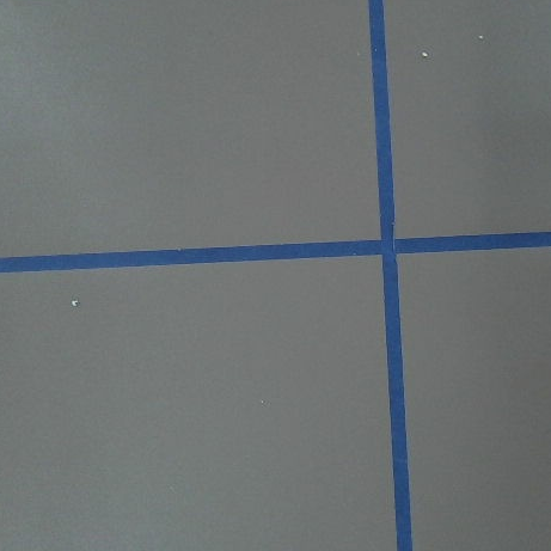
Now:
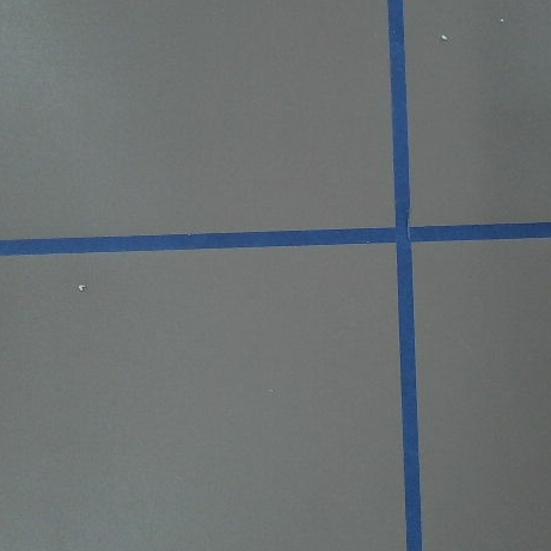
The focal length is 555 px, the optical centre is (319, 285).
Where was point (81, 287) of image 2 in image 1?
[75, 303]
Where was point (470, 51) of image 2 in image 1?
[450, 68]
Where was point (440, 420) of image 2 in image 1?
[428, 427]
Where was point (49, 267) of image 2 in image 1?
[43, 283]
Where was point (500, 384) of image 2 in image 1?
[486, 391]
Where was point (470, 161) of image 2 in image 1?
[452, 175]
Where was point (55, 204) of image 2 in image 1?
[48, 223]
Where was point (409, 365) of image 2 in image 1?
[396, 374]
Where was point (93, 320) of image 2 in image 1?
[87, 335]
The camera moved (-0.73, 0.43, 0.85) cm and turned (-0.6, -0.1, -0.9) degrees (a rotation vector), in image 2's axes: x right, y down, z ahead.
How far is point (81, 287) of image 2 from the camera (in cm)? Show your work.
Match in image 1: (75, 303)
Lens distortion: small
Without the rotation = (75, 303) rotated by (0.6, 0.1, 0.9) degrees = (76, 293)
Parallax in y = 293 - 287 = 6 px, too small to triangulate
Estimated depth: about 36.3 cm
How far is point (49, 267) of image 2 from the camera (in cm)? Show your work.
Match in image 1: (43, 283)
Lens distortion: small
Without the rotation = (43, 283) rotated by (0.6, 0.1, 0.9) degrees = (44, 273)
Parallax in y = 273 - 267 = 6 px, too small to triangulate
Estimated depth: about 36.4 cm
